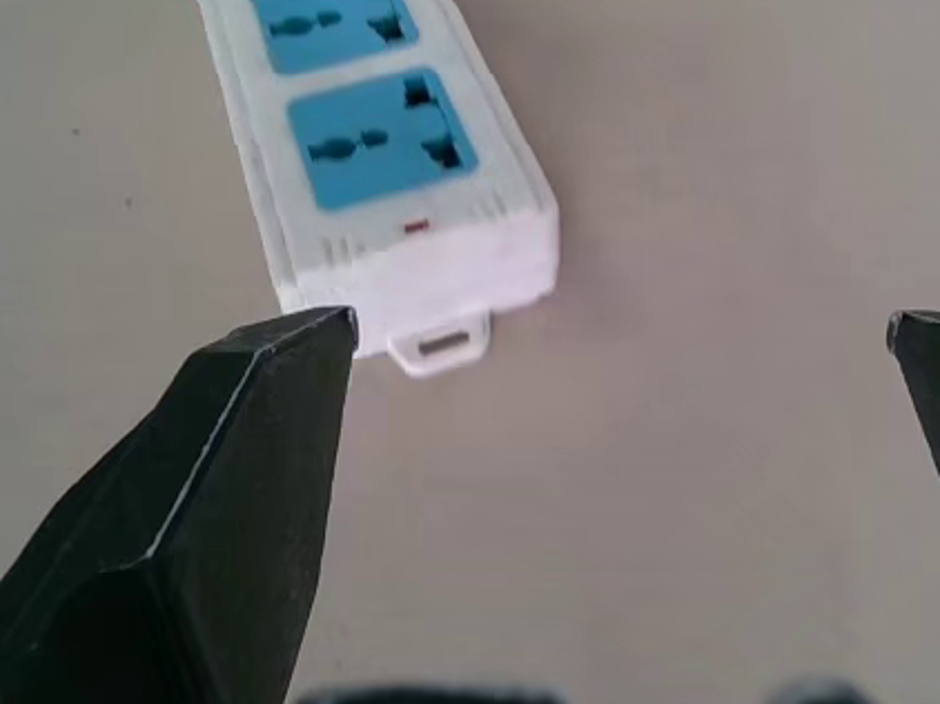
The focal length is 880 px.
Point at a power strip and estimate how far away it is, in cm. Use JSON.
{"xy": [399, 194], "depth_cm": 17.5}
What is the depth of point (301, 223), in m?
0.17
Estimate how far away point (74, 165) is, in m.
0.23
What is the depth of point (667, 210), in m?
0.22
